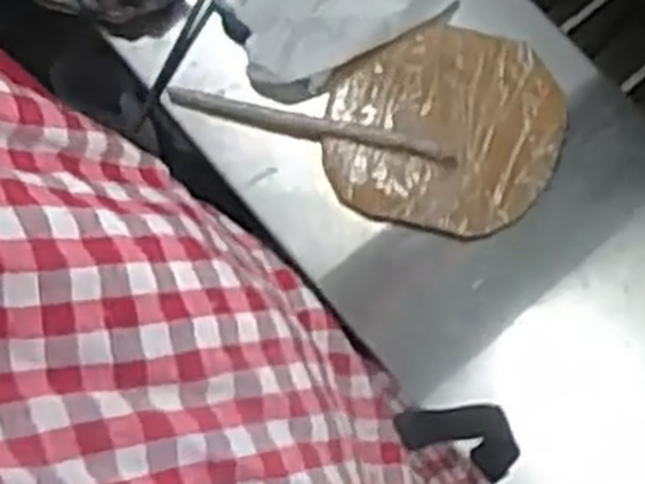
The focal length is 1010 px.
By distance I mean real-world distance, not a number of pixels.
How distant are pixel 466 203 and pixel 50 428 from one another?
42.9 centimetres

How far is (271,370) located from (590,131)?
1.384 feet

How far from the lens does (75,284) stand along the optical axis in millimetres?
270

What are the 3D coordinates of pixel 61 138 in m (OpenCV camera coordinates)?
(-0.068, -0.028, 0.293)

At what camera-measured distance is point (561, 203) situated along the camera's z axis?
0.656m

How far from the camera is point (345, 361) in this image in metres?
0.383

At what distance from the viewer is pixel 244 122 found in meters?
0.701

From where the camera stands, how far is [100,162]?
1.008 feet

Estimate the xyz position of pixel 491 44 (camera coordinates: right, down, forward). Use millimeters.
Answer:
(117, -136, 688)

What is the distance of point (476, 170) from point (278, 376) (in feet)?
1.258

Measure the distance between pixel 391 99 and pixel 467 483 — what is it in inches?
10.66

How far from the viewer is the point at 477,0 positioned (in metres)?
0.709

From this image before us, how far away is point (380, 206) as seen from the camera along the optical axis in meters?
0.667

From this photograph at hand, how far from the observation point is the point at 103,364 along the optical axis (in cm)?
27.7

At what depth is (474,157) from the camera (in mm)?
669

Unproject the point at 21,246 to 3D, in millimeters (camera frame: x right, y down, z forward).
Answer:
(-69, 1, 260)

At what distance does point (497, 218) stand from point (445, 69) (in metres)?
0.112
